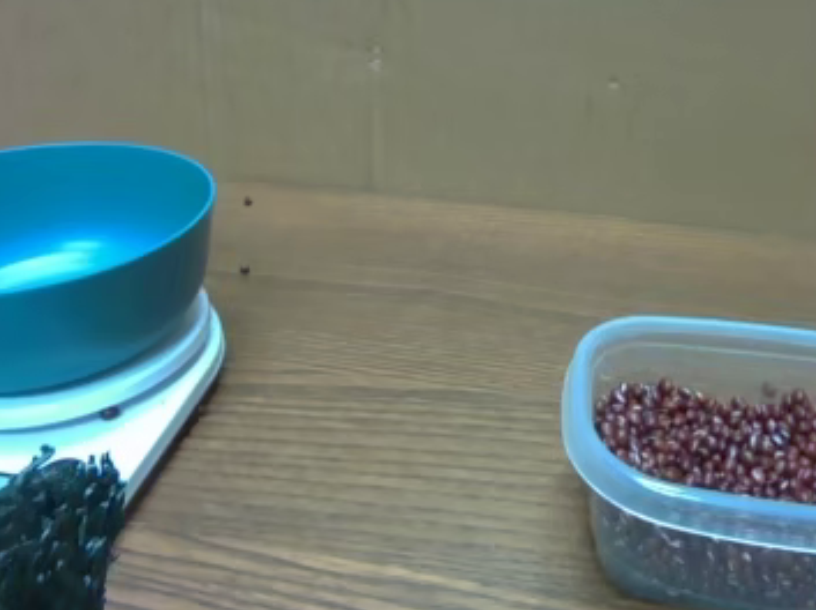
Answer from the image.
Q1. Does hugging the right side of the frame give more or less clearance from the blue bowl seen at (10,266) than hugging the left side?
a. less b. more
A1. b

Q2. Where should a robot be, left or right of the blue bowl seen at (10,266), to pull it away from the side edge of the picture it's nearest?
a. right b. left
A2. a

